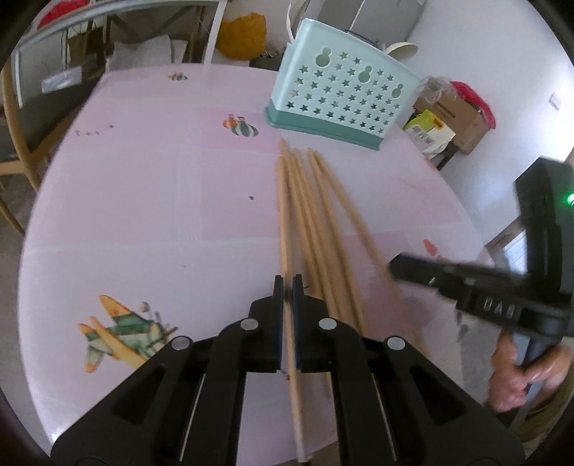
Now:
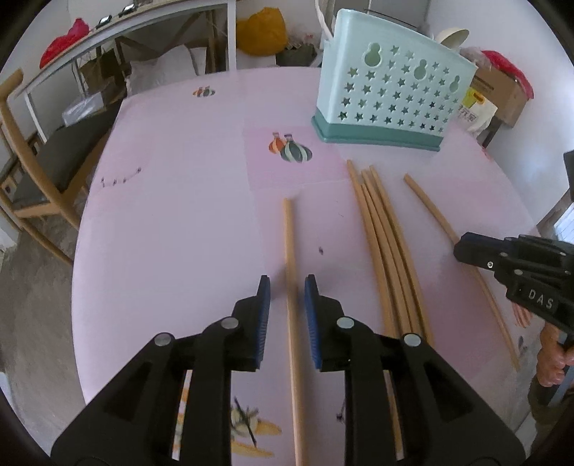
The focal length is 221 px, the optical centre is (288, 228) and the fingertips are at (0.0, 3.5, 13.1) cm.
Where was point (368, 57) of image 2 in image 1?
[319, 58]
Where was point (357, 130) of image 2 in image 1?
[302, 120]
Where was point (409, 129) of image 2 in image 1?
[349, 126]
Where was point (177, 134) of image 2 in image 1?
[146, 105]
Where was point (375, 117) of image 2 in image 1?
[319, 110]
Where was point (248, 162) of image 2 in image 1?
[202, 132]
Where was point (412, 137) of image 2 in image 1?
[352, 133]
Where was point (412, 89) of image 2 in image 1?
[355, 90]
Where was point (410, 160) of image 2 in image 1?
[347, 152]
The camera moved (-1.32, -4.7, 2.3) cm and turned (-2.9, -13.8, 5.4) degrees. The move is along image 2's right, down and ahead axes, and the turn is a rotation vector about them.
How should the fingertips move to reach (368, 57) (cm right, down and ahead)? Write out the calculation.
Same point in image 1: (319, 58)
Lens distortion: too large to triangulate
Depth: about 14.6 cm
Right of the camera: about 7.3 cm
Down from the camera: about -15.6 cm
From the fingertips = (right, down, depth) - fingertips = (7.3, -15.6, 14.6) - (0.0, 3.5, 13.1) = (7.3, -19.1, 1.5) cm
Between the fingers? no
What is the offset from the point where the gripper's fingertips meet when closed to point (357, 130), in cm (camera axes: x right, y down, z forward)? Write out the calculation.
Same point in image 1: (302, 120)
Lens distortion: large, but it mostly cancels out here
Without the rotation = (302, 120) rotated by (2.9, 13.8, -5.4) degrees = (347, 97)
Parallax in y = 97 - 130 = -33 px
Pixels from centre = 97 - 228 = -131 px
Depth = (focal length * move down - pixels from centre * move ahead) / parallax = (221 * (-4.7) - (-131) * 2.3) / (-33) = (-1038.7 - (-301.3)) / (-33) = -737.4 / (-33) = 22.3 cm
Right of the camera: about 7.8 cm
Down from the camera: about -11.2 cm
From the fingertips = (right, down, depth) - fingertips = (7.8, -11.2, 22.3) - (0.0, 3.5, 13.1) = (7.8, -14.7, 9.2) cm
Between the fingers? no
